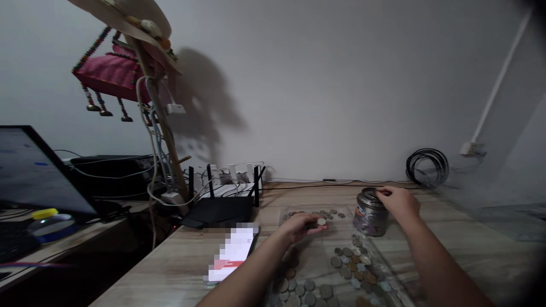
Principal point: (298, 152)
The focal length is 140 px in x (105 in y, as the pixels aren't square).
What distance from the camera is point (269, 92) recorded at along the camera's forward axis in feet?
6.166

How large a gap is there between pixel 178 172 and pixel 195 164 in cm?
15.3

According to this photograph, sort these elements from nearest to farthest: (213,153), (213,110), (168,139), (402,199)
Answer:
(402,199), (168,139), (213,110), (213,153)

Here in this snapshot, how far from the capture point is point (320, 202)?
1.859 feet

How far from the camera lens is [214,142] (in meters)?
0.695

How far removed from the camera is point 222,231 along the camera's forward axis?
1.406ft

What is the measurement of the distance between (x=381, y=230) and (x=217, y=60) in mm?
2678

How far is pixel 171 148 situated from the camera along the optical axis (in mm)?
548

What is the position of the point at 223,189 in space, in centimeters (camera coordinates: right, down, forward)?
(-34.4, 22.5, 61.7)

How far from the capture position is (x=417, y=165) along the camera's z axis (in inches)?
30.86

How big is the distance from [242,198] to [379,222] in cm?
50.6

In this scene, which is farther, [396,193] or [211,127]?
[211,127]

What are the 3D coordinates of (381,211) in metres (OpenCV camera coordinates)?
(0.228, 0.216, 0.374)

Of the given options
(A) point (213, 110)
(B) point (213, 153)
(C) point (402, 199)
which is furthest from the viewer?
(B) point (213, 153)

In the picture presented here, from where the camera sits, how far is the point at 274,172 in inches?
30.92

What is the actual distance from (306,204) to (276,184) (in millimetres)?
260

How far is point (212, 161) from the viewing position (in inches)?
28.93

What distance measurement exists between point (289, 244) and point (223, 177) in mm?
501

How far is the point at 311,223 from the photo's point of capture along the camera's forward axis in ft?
1.222

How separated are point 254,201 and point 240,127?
18.89 inches

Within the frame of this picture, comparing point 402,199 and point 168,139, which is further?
point 168,139

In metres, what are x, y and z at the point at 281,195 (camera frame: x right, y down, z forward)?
(-0.085, 0.270, 0.649)
